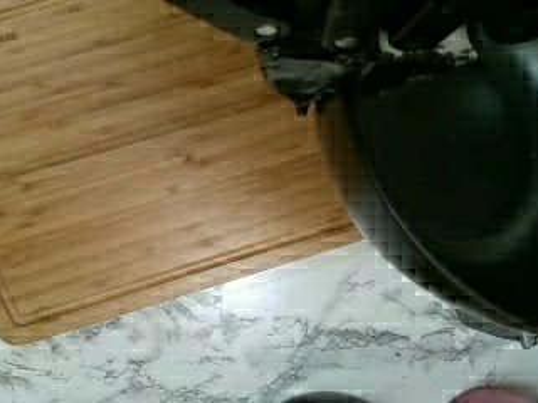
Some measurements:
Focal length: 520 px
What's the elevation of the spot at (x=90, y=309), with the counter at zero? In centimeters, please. 1.8
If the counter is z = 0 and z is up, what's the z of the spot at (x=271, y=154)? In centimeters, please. 1.8
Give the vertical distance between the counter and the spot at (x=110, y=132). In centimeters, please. 1.9
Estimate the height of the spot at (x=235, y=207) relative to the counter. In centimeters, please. 1.7
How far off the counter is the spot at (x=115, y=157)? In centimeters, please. 1.9
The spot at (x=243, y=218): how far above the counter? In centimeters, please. 1.7
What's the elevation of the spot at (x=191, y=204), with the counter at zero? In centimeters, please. 1.8
